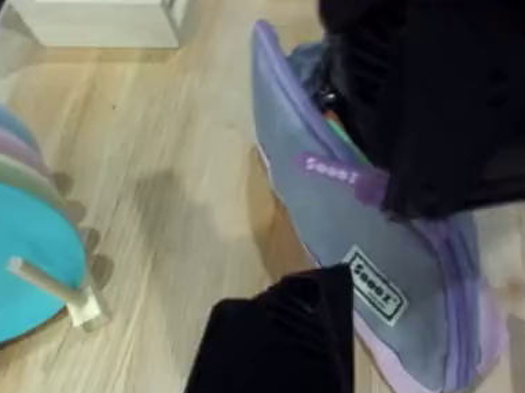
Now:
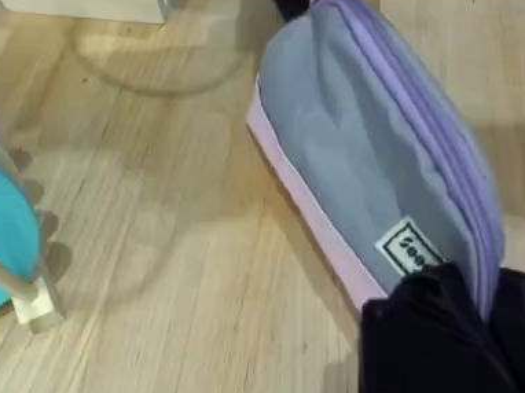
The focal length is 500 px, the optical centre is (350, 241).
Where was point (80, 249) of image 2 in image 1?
[119, 259]
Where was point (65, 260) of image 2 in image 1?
[108, 269]
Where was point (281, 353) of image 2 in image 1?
hidden
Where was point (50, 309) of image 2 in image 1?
[98, 313]
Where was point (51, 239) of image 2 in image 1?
[95, 252]
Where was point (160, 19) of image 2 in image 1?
[175, 44]
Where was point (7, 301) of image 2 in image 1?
[63, 308]
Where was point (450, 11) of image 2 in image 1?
hidden
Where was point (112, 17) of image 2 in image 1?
[132, 45]
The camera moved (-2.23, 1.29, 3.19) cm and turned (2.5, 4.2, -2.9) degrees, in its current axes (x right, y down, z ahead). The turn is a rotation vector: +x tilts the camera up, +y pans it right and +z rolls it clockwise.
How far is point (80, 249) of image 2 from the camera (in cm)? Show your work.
Match in image 1: (119, 259)
Lens distortion: small
Without the rotation = (119, 259) rotated by (-2.5, -4.2, 2.9) degrees = (71, 269)
Parallax in y = 269 − 249 = 20 px
Pixels from centre = 269 − 241 = 28 px
Depth = (focal length × move down − pixels from centre × move ahead) ÷ parallax = (500 × 1.29 − 28 × 3.19) ÷ 20 = (645 − 89.32) ÷ 20 = 555.68 ÷ 20 = 27.8 cm
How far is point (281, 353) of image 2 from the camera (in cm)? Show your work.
Match in image 1: hidden, so can't triangulate
Depth by eye ≈ 24.8 cm
